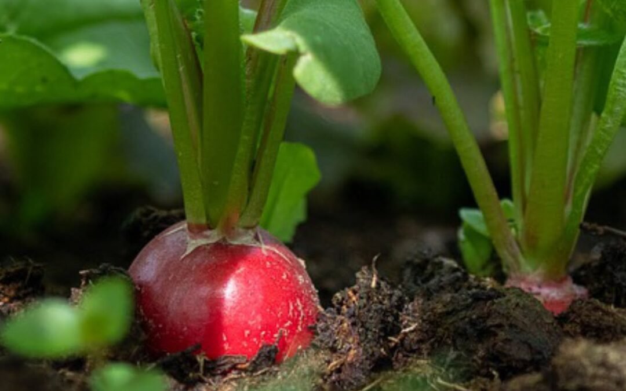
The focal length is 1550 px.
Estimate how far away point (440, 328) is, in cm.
23.9
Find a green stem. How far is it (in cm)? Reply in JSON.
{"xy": [270, 141], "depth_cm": 24.7}
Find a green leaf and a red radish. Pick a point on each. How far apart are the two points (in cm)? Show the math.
Green leaf: at (290, 190), depth ≈ 29.2 cm
Red radish: at (224, 294), depth ≈ 23.4 cm
Offset in the image plane ≈ 1.8 cm
Depth offset = 29.2 − 23.4 = 5.8 cm
Distance = √(offset in the image plane² + depth offset²) = √(1.8² + 5.8²) = 6.1 cm
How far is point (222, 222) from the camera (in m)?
0.24
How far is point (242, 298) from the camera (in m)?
0.23
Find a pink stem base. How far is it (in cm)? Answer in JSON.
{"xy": [549, 291], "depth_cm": 26.6}
